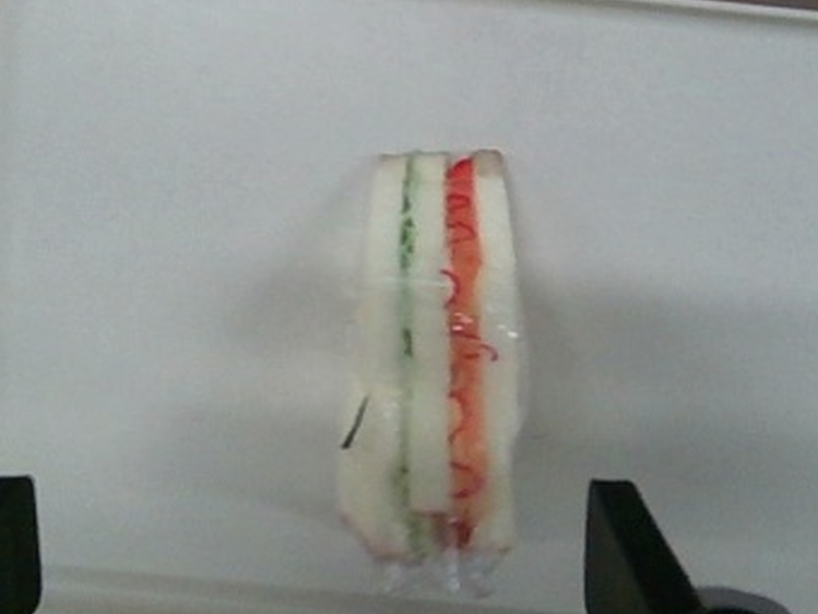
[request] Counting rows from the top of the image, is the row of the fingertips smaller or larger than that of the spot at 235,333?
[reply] Larger.
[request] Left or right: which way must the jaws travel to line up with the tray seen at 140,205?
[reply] Left.
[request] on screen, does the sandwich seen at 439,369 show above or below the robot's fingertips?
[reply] Above.
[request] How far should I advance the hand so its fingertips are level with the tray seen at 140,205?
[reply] 19.6 cm.
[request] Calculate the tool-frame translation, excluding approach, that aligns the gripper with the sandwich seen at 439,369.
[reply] Right: 2.9 cm, then down: 2.5 cm.
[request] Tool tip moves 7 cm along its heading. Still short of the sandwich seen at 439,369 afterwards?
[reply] Yes.
